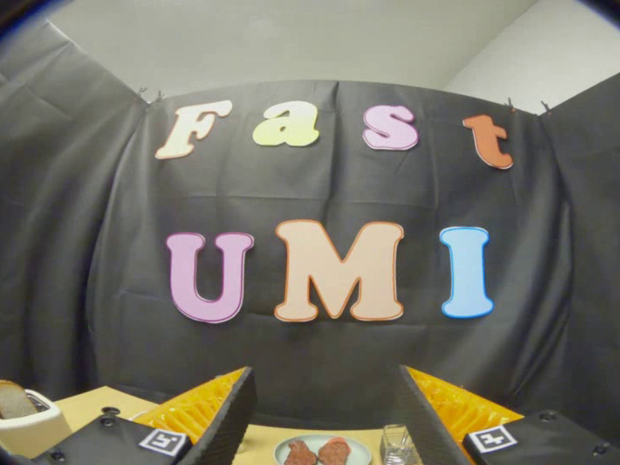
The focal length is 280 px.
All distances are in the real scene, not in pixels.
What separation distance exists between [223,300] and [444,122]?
37.28 inches

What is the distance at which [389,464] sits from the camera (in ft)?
1.120

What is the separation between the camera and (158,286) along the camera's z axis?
0.774m

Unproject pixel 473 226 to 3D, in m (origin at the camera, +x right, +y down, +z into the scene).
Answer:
(0.465, -0.032, 0.707)

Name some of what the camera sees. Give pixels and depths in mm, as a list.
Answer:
- small black-and-white square marker (162,441): 52 mm

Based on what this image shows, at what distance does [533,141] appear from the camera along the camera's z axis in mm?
763

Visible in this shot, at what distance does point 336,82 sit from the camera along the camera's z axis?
904mm

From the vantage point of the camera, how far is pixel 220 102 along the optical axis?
3.118ft

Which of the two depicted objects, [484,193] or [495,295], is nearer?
[495,295]

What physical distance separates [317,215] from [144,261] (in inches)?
22.89

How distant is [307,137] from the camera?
84.3 cm

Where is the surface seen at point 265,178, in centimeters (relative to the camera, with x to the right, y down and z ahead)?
(-13.2, -18.5, 81.5)

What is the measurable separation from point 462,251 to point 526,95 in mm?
1037

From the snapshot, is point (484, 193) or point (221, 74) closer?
point (484, 193)

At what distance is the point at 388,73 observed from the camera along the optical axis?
170.1cm

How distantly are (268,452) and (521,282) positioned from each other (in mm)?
843

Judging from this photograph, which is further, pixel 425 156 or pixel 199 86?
pixel 199 86

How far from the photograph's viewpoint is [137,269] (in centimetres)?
79.6
